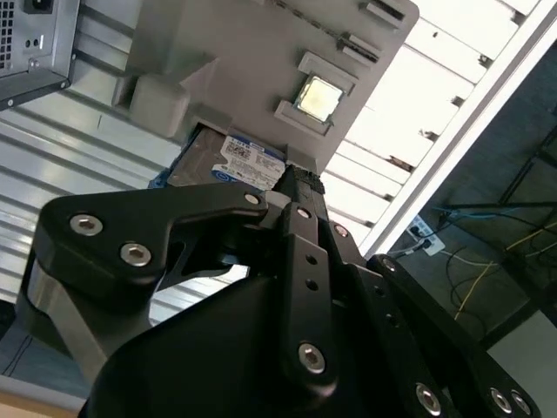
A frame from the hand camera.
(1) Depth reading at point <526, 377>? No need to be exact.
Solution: 59 inches
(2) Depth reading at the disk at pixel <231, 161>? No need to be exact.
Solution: 11 inches
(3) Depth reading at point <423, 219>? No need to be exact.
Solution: 54 inches
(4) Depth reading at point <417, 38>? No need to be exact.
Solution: 12 inches
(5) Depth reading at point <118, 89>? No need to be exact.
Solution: 12 inches
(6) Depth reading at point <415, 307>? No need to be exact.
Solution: 4 inches
